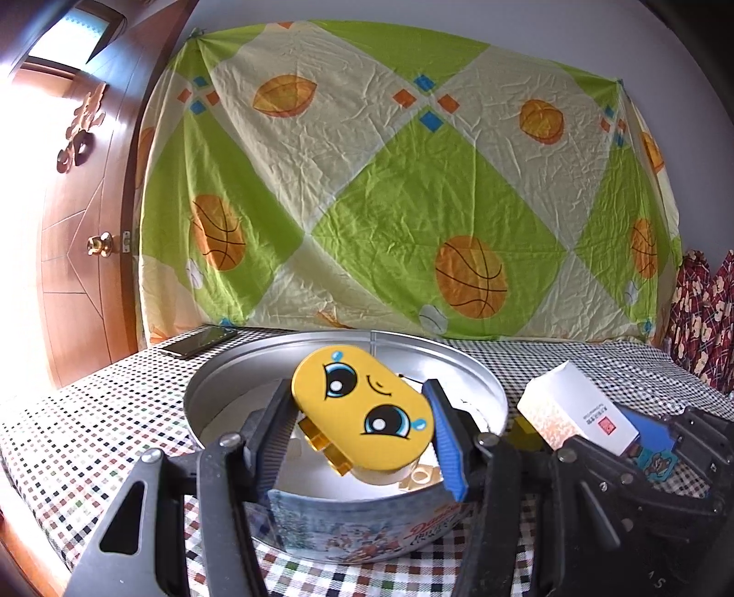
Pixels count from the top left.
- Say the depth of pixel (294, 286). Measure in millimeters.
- I'd say 543 mm.
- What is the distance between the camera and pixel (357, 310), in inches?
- About 21.8 in.
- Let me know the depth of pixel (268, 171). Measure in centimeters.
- Its depth is about 48.3 cm.
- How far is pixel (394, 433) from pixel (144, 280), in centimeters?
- It comes to 66.6 cm.
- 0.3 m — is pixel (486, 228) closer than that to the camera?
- No.
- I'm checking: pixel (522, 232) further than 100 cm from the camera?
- No.
